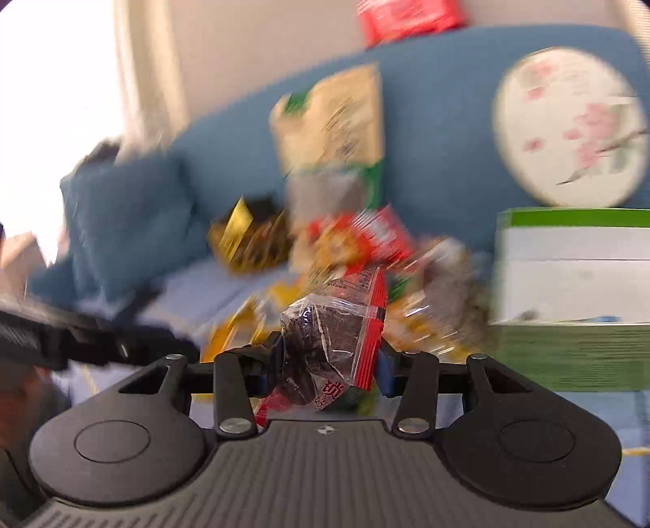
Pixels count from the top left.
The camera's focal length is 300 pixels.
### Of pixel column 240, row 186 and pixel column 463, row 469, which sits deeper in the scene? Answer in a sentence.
Between pixel column 240, row 186 and pixel column 463, row 469, the object deeper in the scene is pixel column 240, row 186.

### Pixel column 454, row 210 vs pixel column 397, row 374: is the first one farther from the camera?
Yes

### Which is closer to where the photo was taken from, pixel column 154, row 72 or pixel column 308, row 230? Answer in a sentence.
Between pixel column 308, row 230 and pixel column 154, row 72, the nearer to the camera turns out to be pixel column 308, row 230.

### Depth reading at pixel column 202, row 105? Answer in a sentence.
From the lens, pixel column 202, row 105 is about 690 mm away.

